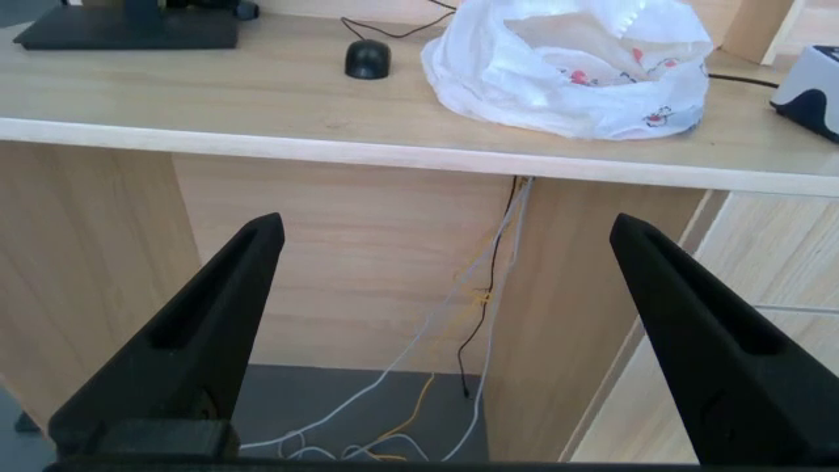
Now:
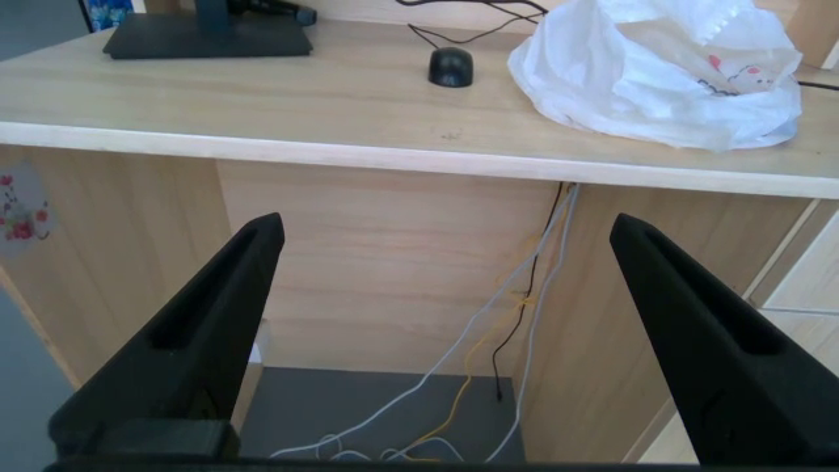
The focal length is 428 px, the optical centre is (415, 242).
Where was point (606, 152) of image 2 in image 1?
[495, 141]
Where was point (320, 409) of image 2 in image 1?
[284, 405]
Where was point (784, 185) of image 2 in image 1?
[673, 175]
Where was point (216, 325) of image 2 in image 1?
on the gripper
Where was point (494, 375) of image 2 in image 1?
[460, 372]
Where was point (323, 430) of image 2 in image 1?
[286, 426]
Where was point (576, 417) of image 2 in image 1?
[525, 413]
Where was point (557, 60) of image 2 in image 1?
[454, 51]
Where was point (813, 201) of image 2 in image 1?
[706, 191]
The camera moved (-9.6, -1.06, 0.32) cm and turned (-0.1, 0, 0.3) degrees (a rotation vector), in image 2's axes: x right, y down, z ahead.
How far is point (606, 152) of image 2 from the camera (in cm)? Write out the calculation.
Match in image 1: (495, 141)
Lens distortion: small
With the camera's turn undone = (495, 141) rotated by (0.1, 0, -0.3) degrees = (495, 140)
Shift in x = 495 − 606 = -111 px
Pixels from centre = 495 − 415 = 80 px
Depth = (focal length × move right − pixels from centre × move ahead) ÷ shift = (428 × (-9.6) − 80 × 0.32) ÷ (-111) = (-4108.8 − 25.6) ÷ (-111) = -4134.4 ÷ (-111) = 37.2 cm
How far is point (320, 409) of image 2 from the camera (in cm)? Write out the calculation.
Match in image 1: (284, 405)
Lens distortion: small
With the camera's turn undone = (284, 405) rotated by (0.1, 0, -0.3) degrees = (285, 405)
Shift in x = 285 − 320 = -35 px
Pixels from centre = 285 − 415 = -130 px
Depth = (focal length × move right − pixels from centre × move ahead) ÷ shift = (428 × (-9.6) − (-130) × 0.32) ÷ (-35) = (-4108.8 − (-41.6)) ÷ (-35) = -4067.2 ÷ (-35) = 116.2 cm
